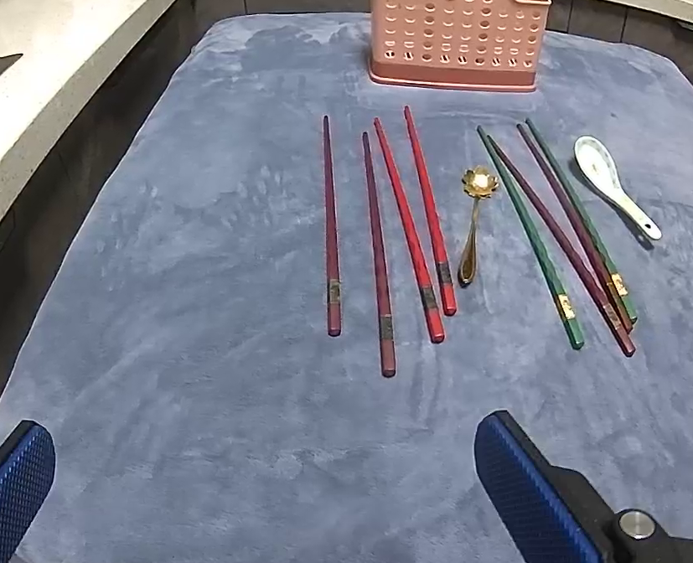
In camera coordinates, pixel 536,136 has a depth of 46.1 cm.
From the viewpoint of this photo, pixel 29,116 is 37.6 cm away.
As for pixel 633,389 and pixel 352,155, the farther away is pixel 352,155.
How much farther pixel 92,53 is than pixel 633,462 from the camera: 20.0 cm.
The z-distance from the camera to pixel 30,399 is 27.8 cm.
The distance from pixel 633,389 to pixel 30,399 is 38.7 cm.
